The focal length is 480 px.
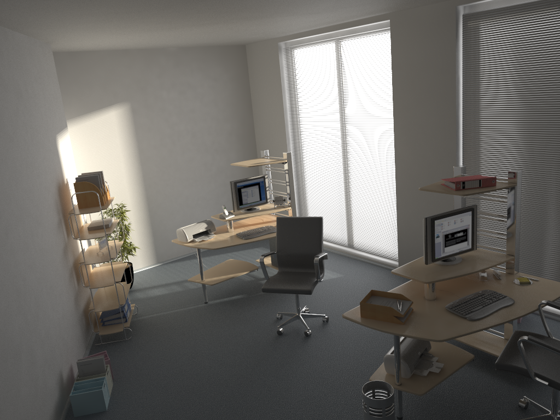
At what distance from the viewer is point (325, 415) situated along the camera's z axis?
3551 mm

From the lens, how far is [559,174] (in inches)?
169

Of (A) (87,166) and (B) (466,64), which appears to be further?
(A) (87,166)

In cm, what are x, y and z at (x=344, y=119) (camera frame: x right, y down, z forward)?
(85, -119, 638)

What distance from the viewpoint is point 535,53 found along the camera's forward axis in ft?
13.9

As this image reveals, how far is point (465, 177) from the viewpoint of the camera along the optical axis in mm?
3841

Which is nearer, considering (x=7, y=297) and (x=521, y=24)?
(x=7, y=297)

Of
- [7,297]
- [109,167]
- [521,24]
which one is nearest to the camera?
[7,297]

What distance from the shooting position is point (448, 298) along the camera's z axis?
3563 millimetres

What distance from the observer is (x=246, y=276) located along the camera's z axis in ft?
20.6

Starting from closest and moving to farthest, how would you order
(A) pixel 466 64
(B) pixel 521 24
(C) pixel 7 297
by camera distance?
(C) pixel 7 297
(B) pixel 521 24
(A) pixel 466 64

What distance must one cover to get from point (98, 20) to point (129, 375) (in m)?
3.01

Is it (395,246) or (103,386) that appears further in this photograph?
(395,246)

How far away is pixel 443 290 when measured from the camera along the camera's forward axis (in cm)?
370

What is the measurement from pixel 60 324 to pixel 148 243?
2.84m

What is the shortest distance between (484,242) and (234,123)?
4099 mm

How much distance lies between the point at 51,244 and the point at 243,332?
1.97m

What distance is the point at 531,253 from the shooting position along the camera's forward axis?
4.67 metres

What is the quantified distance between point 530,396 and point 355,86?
3.86 meters

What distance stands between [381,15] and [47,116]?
3617mm

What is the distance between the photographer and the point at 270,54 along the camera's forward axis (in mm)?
7002

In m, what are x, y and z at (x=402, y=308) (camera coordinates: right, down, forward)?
(0.84, 0.68, 3.34)

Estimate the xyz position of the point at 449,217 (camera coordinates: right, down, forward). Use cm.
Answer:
(129, 6, 369)
